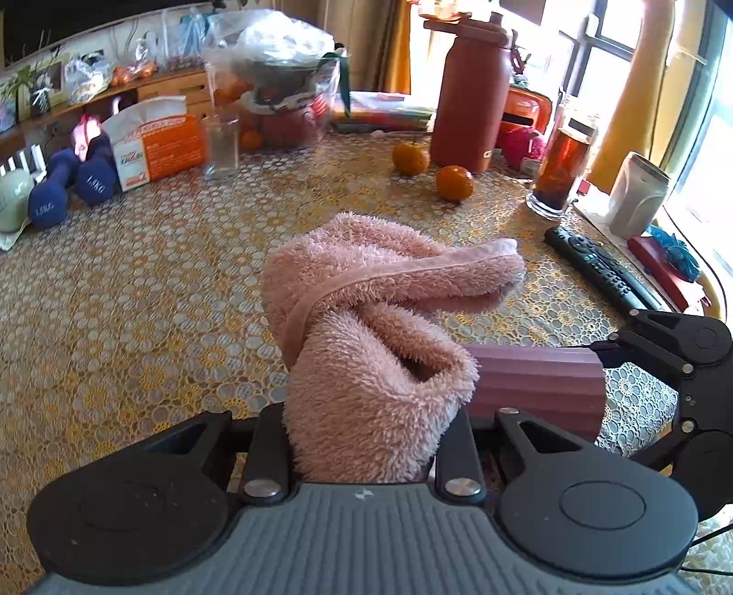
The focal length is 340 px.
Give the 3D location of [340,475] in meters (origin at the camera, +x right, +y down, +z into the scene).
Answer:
(-0.005, 0.039, 0.072)

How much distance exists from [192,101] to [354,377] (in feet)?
5.443

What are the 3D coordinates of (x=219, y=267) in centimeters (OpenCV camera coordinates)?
(-12.6, -3.4, 28.4)

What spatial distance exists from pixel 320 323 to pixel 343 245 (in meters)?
0.035

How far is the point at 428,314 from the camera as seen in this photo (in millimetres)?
104

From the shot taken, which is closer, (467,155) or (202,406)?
(202,406)

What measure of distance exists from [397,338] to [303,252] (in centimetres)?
4.5

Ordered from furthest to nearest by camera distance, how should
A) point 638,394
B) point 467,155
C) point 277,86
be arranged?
point 467,155 → point 277,86 → point 638,394

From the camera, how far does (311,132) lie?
469 mm

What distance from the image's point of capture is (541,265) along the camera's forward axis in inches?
13.55

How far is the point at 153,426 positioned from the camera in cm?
17.9

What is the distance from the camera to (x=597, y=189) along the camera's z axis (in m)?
0.563

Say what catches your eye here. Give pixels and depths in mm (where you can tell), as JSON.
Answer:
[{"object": "table", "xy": [137, 297], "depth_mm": 247}, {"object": "tissue box", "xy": [156, 142], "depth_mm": 346}, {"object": "red bottle", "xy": [471, 92], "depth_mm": 394}, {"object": "remote", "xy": [596, 265], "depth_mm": 334}, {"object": "fluffy pink cloth", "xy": [367, 321], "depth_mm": 97}, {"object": "bare glass", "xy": [222, 146]}]

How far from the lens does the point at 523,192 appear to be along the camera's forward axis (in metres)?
0.474

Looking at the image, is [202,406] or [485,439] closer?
[485,439]

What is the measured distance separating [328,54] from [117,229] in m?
0.360

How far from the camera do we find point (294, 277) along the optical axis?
10.8cm

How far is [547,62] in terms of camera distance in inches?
67.62
